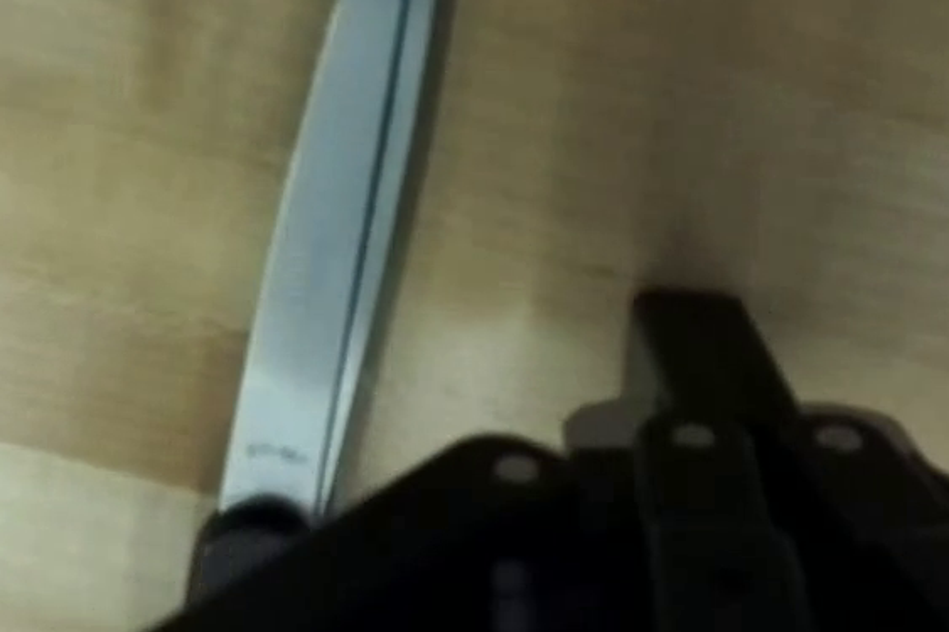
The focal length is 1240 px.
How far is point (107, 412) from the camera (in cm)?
17.0
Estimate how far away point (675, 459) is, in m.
0.122
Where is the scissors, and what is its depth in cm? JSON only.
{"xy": [304, 378], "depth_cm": 16.2}
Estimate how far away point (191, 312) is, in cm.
16.6
